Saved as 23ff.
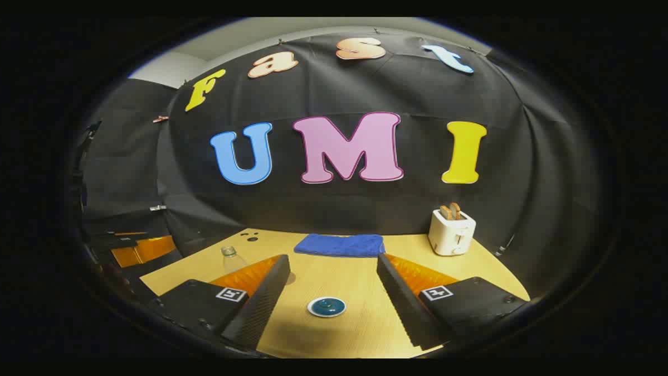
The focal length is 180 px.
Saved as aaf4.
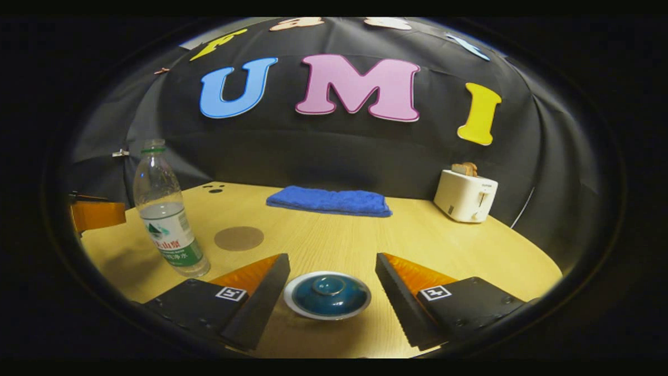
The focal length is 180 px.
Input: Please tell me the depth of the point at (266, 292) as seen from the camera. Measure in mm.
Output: 86
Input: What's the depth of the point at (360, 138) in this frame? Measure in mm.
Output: 569
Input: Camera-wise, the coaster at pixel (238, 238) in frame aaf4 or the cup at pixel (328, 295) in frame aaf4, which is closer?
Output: cup
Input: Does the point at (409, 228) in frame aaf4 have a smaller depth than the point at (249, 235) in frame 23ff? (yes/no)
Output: yes
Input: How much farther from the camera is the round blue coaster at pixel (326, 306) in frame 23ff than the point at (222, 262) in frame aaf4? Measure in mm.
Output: 139
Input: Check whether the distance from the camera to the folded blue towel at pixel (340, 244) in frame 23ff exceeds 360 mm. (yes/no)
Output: yes
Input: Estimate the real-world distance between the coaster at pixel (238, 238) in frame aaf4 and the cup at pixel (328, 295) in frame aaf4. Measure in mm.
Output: 252
